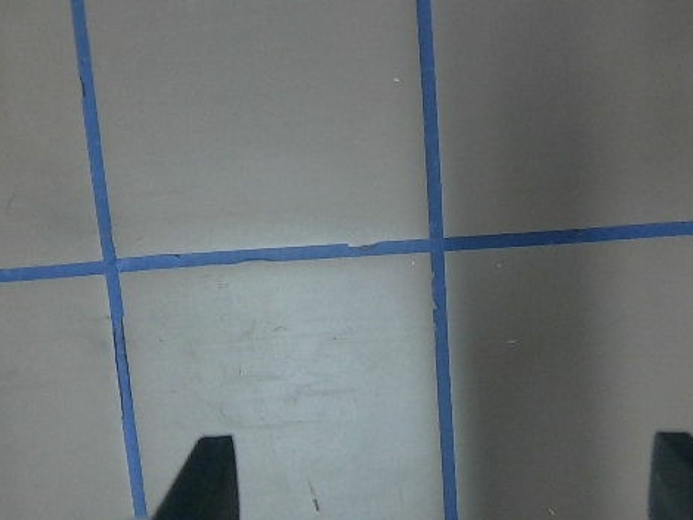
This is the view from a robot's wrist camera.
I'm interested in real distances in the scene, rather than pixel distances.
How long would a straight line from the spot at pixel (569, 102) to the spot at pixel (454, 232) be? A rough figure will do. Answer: 117 mm
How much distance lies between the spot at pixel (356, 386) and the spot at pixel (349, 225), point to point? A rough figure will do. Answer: 118 mm
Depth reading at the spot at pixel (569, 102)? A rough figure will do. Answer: 463 mm
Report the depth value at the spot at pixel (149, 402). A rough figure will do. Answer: 525 mm
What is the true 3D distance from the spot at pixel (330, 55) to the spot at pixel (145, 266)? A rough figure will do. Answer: 200 mm
